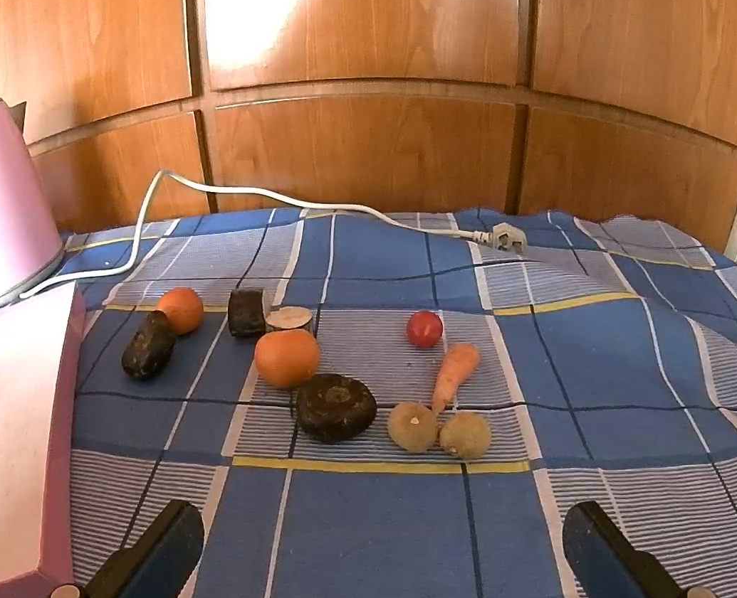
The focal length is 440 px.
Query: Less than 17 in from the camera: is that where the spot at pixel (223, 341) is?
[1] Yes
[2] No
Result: [1]
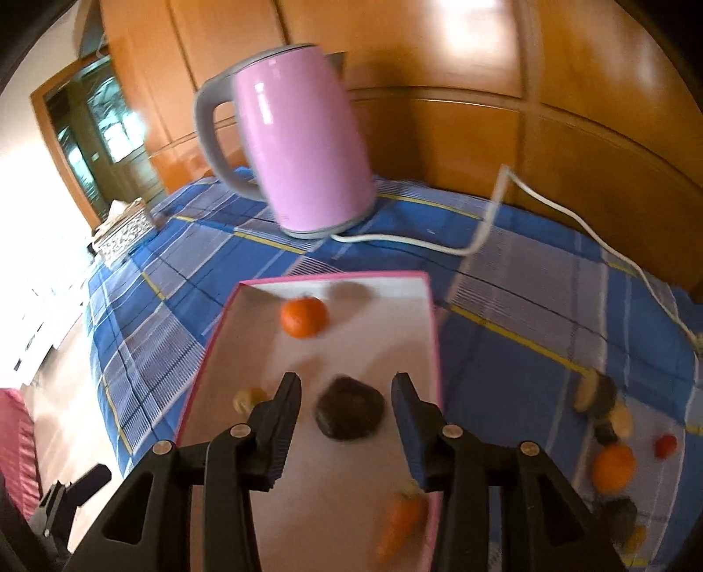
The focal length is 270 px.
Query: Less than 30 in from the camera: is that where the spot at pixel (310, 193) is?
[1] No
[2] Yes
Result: [2]
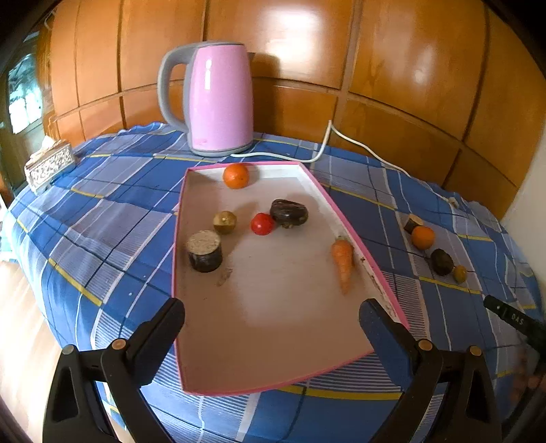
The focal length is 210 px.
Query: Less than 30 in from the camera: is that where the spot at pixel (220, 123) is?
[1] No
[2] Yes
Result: [2]
